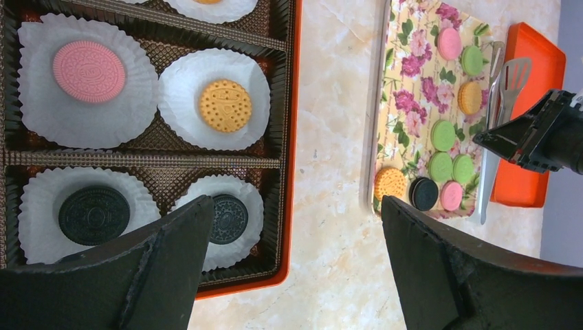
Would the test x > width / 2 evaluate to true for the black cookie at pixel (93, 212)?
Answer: No
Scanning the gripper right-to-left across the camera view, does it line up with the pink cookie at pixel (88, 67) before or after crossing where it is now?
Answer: After
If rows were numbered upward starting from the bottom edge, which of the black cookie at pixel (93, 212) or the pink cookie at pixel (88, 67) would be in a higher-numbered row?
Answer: The pink cookie
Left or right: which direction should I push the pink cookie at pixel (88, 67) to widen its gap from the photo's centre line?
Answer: Left
